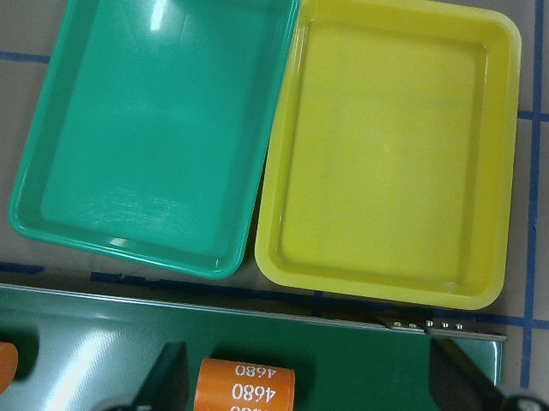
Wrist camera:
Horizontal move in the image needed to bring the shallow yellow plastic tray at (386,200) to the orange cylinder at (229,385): left.
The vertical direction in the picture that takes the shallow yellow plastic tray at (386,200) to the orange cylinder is down.
